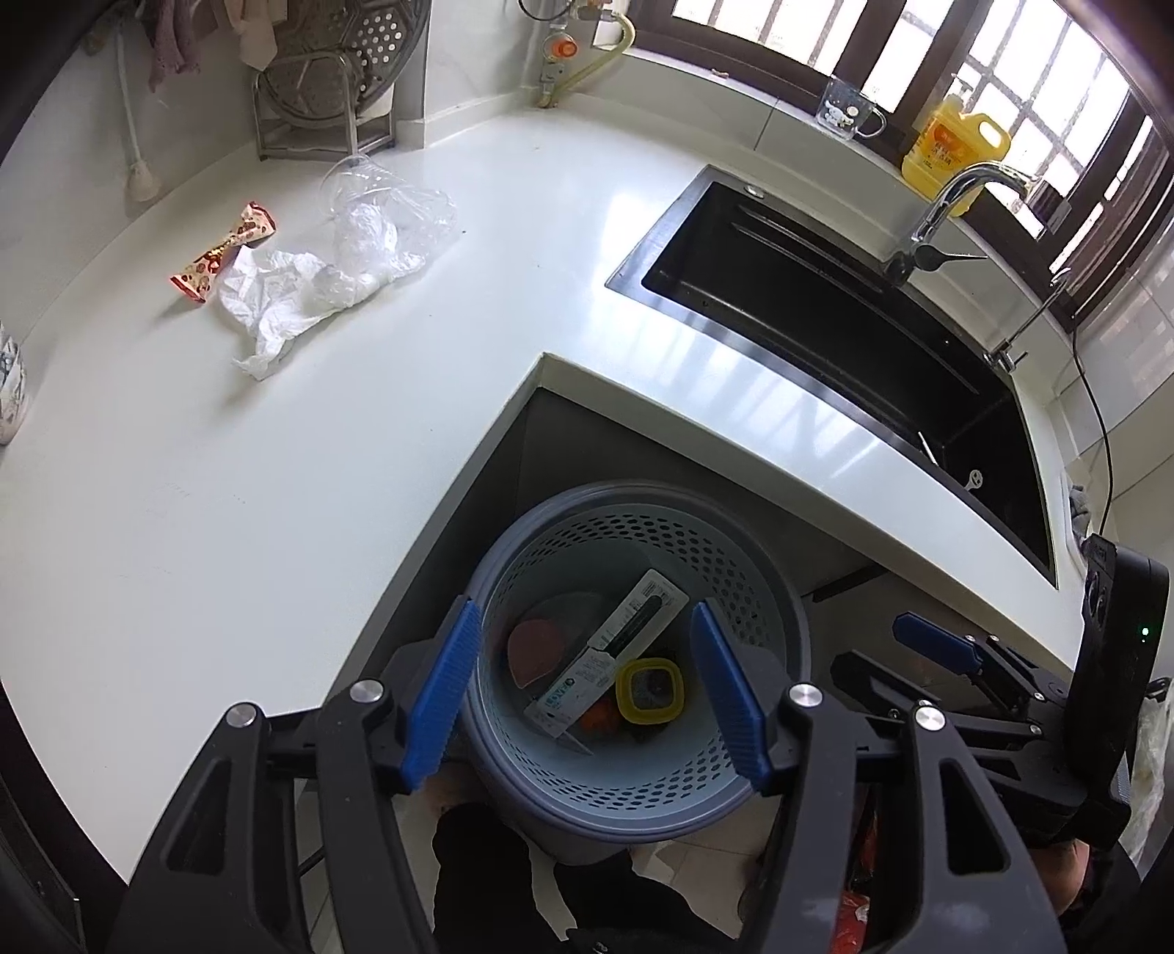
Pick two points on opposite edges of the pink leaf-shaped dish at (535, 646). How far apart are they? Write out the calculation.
Actual span ≈ 6.6 cm
Edge pixels: (522, 622), (547, 674)
Apparent span = √((547 − 522)² + (674 − 622)²) = 58 px
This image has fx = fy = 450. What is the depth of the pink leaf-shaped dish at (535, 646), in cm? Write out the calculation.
Depth = focal length × actual span ÷ apparent span = 450 × 6.6 ÷ 58 = 51.2 cm
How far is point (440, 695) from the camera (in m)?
0.09
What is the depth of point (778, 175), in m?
0.55
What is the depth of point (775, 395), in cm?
32.5
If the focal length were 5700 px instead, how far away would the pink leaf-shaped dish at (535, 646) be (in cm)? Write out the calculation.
Depth = focal length × actual span ÷ apparent span = 5700 × 6.6 ÷ 58 = 648.6 cm
